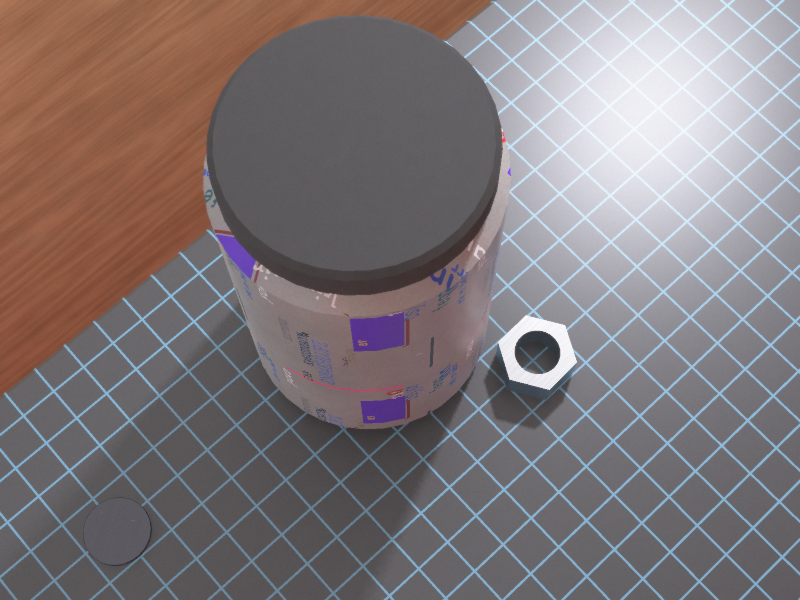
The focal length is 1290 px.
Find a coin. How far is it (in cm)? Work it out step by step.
Location: (117, 531)
Edges: (92, 556), (142, 507)
Size in the image = √((142 − 92)² + (556 − 507)²) = 70 px
True size ≈ 2.4 cm
Distance = focal length × true size / size in the image = 1290 × 2.4 / 70 = 44.2 cm
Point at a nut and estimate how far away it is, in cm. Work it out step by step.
Location: (549, 339)
Edges: (497, 348), (574, 367)
Size in the image = √((574 − 497)² + (367 − 348)²) = 79 px
True size ≈ 2.9 cm
Distance = focal length × true size / size in the image = 1290 × 2.9 / 79 = 47.4 cm
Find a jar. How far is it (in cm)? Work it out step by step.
Location: (360, 214)
Edges: (206, 202), (501, 239)
Size in the image = √((501 − 206)² + (239 − 202)²) = 297 px
True size ≈ 8.5 cm
Distance = focal length × true size / size in the image = 1290 × 8.5 / 297 = 36.9 cm
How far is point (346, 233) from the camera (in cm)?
34.3
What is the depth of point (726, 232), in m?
0.504
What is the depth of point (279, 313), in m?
0.372
